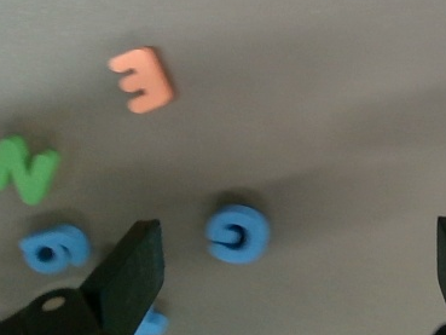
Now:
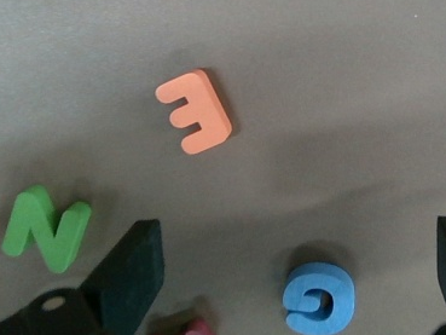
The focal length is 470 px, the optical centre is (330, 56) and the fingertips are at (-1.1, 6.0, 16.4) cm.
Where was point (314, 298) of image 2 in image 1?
[233, 232]
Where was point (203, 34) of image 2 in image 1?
[152, 19]
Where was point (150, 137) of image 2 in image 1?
[104, 98]
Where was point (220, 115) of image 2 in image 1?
[163, 84]
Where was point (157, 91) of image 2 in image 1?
[110, 62]
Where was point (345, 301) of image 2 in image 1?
[259, 236]
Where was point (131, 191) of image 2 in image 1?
[89, 142]
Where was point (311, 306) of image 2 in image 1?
[229, 238]
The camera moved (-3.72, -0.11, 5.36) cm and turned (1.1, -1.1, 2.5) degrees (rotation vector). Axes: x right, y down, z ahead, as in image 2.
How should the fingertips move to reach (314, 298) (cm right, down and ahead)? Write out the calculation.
Same point in image 1: (233, 232)
Lens distortion: small
With the camera's turn undone = (233, 232) rotated by (-1.1, 1.1, -2.5) degrees = (250, 246)
Shift in x = 250 - 314 = -64 px
Pixels from centre = 250 - 330 = -80 px
Depth = (focal length * move right - pixels from centre * move ahead) / shift = (470 * (-3.72) - (-80) * 5.36) / (-64) = (-1748.4 - (-428.8)) / (-64) = -1319.6 / (-64) = 20.6 cm
Right of the camera = (x - centre x) * depth / focal length = (314 - 330) * 20.6 / 470 = -0.7 cm
Down from the camera = (y - centre y) * depth / focal length = (298 - 56) * 20.6 / 470 = 10.6 cm
Offset = (right, down, depth) - fingertips = (-0.7, 10.6, 20.6) - (-1.1, 6.0, 16.4) = (0.4, 4.6, 4.2) cm
Would the fingertips close on that exact spot? no
